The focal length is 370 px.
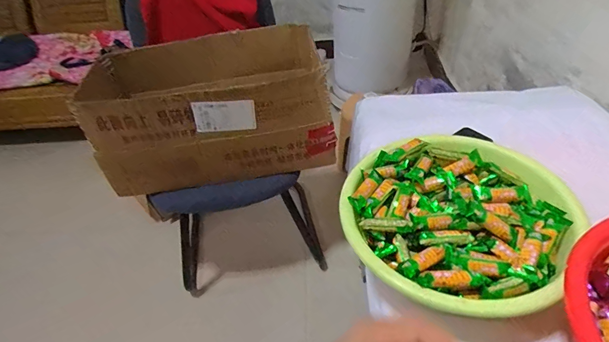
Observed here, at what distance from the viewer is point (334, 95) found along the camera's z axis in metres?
1.87

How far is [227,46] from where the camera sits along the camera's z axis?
943 mm

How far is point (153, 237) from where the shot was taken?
4.658 ft

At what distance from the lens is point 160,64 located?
929 mm

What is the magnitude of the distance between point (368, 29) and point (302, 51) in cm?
74.7

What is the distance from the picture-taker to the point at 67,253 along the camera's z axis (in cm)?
138.3

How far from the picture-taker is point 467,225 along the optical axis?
52.6 cm

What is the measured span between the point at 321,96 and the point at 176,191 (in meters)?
0.43

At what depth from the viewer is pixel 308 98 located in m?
0.80

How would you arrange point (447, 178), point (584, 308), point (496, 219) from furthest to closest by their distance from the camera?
point (447, 178) → point (496, 219) → point (584, 308)

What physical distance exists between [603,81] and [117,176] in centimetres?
120.2

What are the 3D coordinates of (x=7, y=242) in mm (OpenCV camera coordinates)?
(-1075, 258, 1329)

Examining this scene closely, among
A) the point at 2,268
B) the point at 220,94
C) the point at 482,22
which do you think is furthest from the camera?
the point at 482,22

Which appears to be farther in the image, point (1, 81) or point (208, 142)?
point (1, 81)

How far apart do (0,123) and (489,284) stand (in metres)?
2.16

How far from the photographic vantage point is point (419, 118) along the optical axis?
944 millimetres

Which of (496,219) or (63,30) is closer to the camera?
(496,219)

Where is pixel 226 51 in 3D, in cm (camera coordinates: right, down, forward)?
(-20.1, -30.9, 94.9)

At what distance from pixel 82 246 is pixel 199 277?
1.703 ft

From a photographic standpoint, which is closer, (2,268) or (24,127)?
(2,268)

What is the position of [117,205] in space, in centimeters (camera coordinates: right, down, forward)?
(-68.0, 12.5, 134.0)

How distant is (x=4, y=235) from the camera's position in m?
1.32

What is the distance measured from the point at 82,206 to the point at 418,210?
1.35 metres
